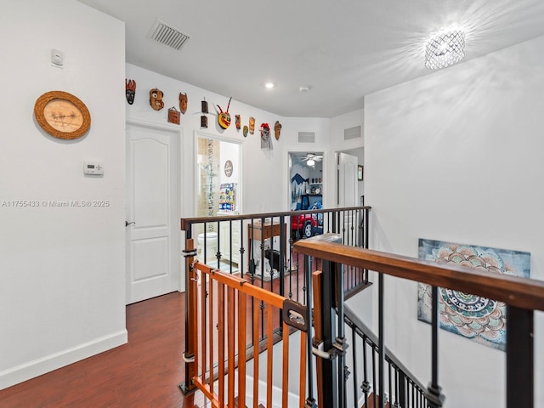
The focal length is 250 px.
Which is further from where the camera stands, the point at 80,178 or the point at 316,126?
the point at 316,126

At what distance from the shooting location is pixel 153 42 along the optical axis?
2.35m

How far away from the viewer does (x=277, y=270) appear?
12.8 ft

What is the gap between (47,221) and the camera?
1.78m

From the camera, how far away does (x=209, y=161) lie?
457 centimetres

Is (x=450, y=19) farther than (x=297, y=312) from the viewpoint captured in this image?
Yes

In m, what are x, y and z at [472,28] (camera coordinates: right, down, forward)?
(1.74, -1.53, 2.16)

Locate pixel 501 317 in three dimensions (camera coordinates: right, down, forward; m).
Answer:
(2.34, 1.16, 2.53)

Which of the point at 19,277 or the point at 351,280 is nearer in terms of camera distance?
the point at 19,277

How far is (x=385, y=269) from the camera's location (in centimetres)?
61

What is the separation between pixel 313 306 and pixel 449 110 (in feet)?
9.99

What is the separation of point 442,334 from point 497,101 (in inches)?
104

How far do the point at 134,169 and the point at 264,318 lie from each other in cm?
217

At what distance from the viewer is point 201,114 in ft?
10.9

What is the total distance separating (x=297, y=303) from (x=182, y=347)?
162 cm

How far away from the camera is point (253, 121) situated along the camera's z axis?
13.0 feet

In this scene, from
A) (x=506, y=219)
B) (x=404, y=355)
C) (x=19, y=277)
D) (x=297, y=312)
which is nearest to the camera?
(x=297, y=312)

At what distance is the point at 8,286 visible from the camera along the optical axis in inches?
65.1

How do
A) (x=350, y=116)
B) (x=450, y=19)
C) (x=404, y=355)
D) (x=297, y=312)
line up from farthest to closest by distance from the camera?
(x=350, y=116)
(x=404, y=355)
(x=450, y=19)
(x=297, y=312)

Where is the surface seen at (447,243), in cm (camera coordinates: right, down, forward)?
(202, 45, 285)

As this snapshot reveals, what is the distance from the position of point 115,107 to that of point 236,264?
9.69 ft

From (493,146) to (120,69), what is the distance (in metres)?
3.62

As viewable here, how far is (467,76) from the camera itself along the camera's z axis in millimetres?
2701
